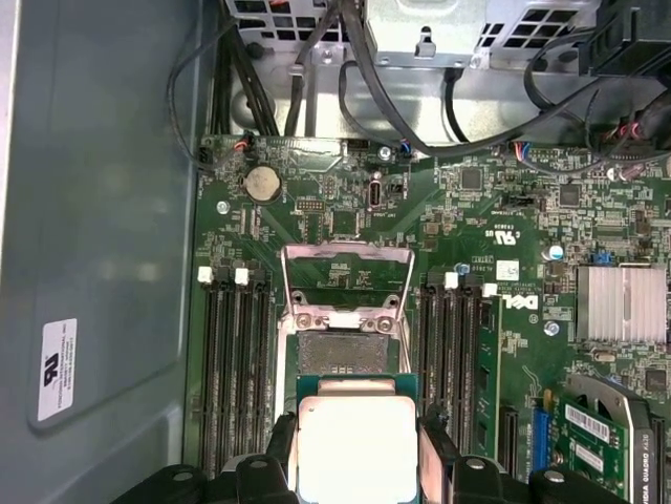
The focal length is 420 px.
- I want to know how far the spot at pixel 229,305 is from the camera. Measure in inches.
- ~9.5 in.
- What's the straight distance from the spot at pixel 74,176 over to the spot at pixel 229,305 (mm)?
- ~122 mm.
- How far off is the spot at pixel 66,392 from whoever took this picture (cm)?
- ~13.9 cm.
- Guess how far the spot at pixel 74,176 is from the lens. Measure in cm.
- ~13.4 cm.
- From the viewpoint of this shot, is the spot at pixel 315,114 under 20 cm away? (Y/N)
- N.
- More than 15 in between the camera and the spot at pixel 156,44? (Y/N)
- N.
